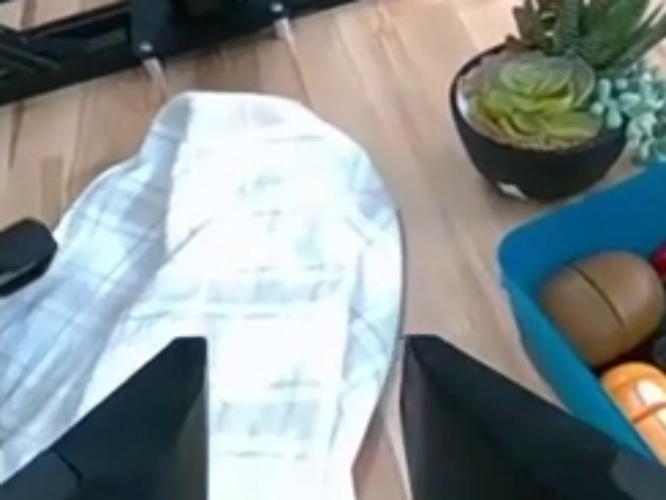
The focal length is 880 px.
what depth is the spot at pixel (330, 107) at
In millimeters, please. 623 millimeters.
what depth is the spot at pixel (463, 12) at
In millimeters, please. 666 millimeters.
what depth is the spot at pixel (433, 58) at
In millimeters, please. 637 millimeters.
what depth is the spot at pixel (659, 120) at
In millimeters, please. 497 millimeters.
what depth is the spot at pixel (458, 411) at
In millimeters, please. 86 millimeters.
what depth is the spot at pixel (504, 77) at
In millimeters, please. 489 millimeters.
